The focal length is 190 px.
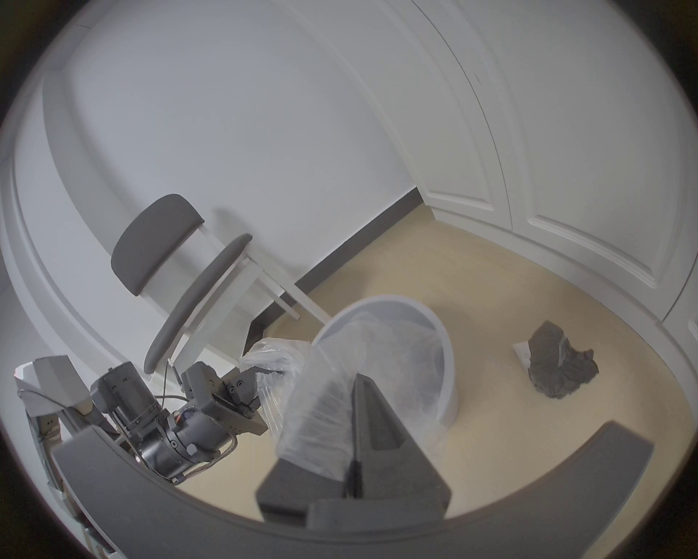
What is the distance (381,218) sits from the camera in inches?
35.40

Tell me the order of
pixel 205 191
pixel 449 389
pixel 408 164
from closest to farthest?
pixel 449 389, pixel 408 164, pixel 205 191

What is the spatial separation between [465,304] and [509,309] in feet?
0.37

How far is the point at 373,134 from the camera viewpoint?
69.7cm

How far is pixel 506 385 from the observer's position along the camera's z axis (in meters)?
0.26

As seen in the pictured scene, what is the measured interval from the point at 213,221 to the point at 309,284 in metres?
0.56

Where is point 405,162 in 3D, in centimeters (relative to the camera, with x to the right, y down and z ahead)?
(19.7, -41.0, 57.5)

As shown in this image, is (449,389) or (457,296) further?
(457,296)

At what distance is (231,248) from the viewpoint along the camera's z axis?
1.189 ft

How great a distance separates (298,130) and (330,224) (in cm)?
43.7

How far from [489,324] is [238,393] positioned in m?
0.48

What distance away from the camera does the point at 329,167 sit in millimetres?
733

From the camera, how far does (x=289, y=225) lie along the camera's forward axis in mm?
812

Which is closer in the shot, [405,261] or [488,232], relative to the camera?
[488,232]

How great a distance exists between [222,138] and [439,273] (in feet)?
3.22

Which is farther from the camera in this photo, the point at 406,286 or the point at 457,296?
the point at 406,286

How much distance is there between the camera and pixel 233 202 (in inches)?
27.62

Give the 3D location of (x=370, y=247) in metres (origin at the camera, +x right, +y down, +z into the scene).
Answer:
(0.109, -0.162, 0.923)

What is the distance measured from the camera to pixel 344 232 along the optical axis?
35.07 inches

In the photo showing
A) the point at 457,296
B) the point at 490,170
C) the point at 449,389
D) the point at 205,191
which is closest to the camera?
the point at 449,389

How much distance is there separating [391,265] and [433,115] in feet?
1.70

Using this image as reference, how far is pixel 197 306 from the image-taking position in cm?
32.5

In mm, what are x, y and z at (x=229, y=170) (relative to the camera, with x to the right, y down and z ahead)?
(-499, -462, 635)
